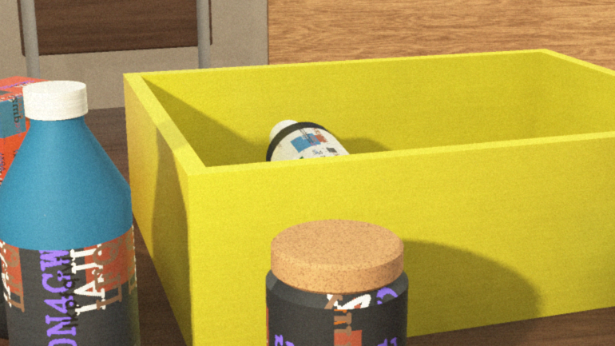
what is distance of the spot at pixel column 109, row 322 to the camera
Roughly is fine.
Around 19in.
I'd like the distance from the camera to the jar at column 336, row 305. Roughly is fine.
It's 17in away.
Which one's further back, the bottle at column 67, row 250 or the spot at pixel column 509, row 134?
Looks like the spot at pixel column 509, row 134.
